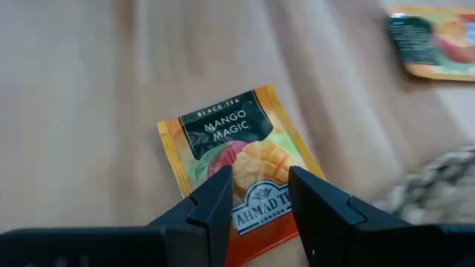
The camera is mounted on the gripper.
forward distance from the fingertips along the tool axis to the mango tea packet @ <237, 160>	12 millimetres
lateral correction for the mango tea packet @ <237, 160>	left
